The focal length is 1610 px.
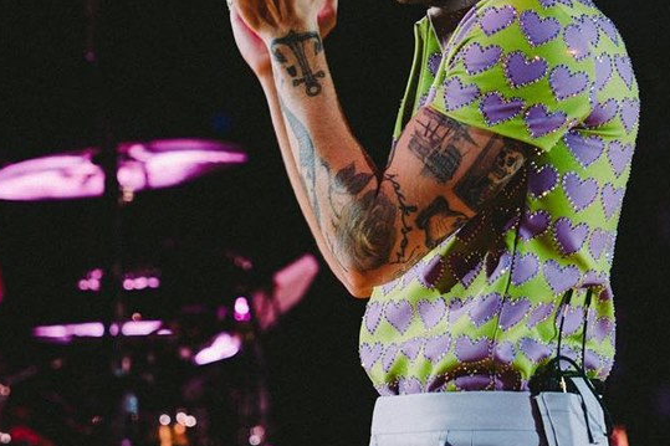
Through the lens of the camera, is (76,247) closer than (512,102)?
No

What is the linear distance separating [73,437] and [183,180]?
1355 millimetres

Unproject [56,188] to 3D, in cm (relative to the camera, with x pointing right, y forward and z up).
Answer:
(-100, 582, 13)

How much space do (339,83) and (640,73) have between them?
4.99 ft

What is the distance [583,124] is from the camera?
5.89 feet

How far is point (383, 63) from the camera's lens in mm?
7613

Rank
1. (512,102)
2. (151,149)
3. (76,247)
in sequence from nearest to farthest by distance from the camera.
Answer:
1. (512,102)
2. (151,149)
3. (76,247)

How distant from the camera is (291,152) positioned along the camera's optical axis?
74.8 inches

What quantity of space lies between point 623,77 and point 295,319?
6.38 meters

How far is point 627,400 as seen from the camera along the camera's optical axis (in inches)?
317

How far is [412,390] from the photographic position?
1.76 m

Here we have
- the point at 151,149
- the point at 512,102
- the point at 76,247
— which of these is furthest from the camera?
the point at 76,247

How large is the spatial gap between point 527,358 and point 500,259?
0.11 m

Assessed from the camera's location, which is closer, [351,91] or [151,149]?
[151,149]

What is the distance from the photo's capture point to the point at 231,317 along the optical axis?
6049mm

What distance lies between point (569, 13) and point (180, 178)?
4144 mm

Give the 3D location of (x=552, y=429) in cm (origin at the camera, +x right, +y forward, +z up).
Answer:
(23, 169, -22)

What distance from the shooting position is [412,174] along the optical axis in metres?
1.71

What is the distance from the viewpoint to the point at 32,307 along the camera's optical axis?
275 inches

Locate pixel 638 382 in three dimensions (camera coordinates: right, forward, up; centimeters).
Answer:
(154, 820, -81)

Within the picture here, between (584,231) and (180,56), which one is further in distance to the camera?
(180,56)

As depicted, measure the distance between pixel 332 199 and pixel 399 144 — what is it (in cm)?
9

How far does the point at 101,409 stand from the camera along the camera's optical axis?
5081mm
